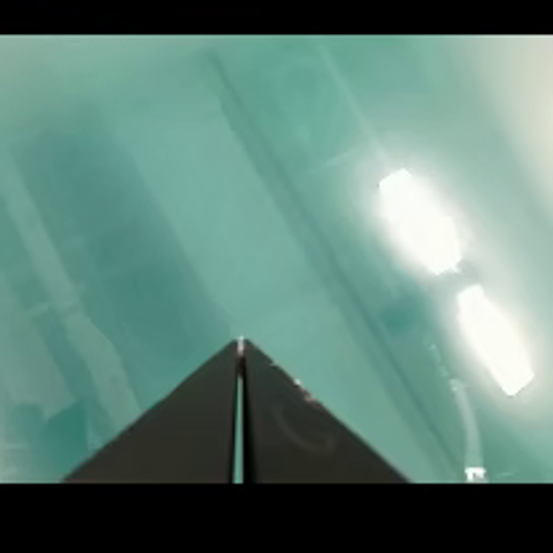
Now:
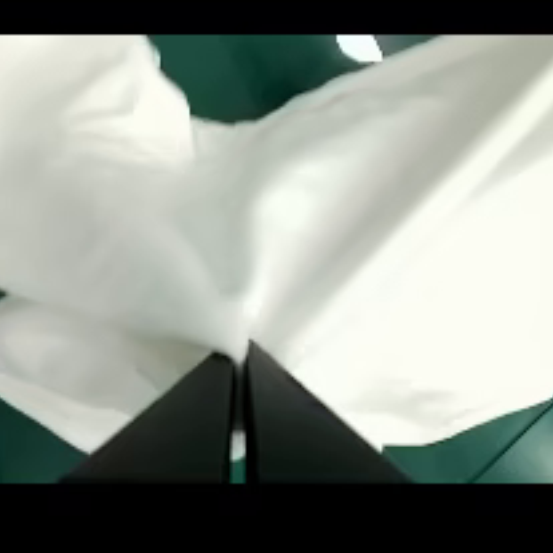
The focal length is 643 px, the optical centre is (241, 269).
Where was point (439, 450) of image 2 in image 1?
out of view
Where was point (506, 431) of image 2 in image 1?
out of view
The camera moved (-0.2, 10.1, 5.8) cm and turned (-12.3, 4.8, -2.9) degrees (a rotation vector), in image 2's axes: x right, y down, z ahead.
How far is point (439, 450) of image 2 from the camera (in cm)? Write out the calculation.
Same point in image 1: out of view, so can't triangulate
Estimated depth ≈ 45.3 cm
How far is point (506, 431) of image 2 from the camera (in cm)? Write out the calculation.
Same point in image 1: out of view, so can't triangulate
Estimated depth ≈ 47.8 cm
